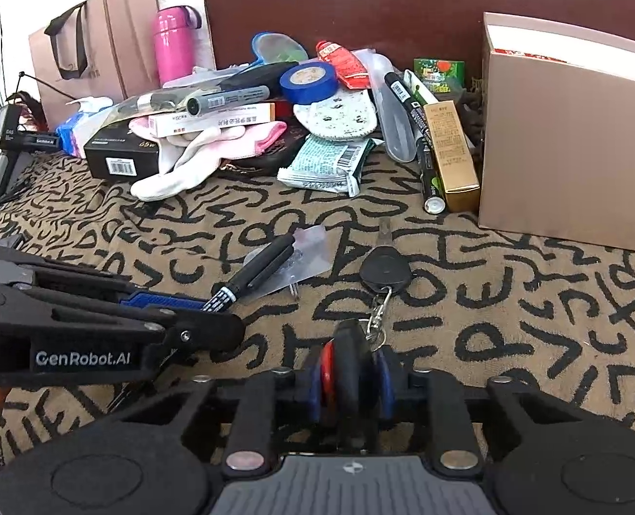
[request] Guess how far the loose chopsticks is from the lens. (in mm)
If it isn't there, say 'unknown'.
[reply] unknown
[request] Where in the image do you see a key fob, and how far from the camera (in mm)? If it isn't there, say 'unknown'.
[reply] (350,366), 110 mm
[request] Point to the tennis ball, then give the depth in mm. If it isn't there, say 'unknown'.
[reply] unknown
